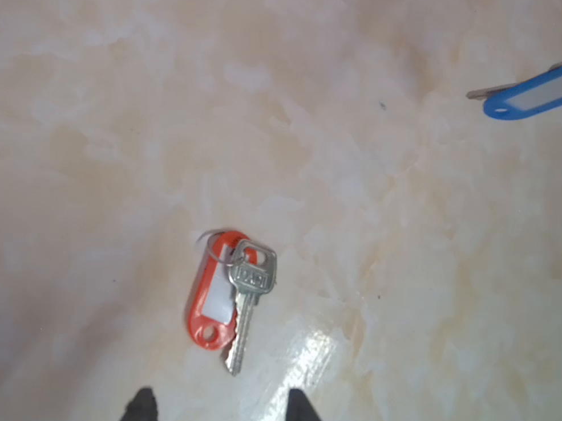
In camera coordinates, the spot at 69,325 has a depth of 14 cm.
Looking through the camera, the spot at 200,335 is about 16 cm away.
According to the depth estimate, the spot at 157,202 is 16 cm from the camera.
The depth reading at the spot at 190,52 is 18 cm.
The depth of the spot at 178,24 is 18 cm.
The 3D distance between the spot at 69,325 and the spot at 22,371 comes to 2 cm.
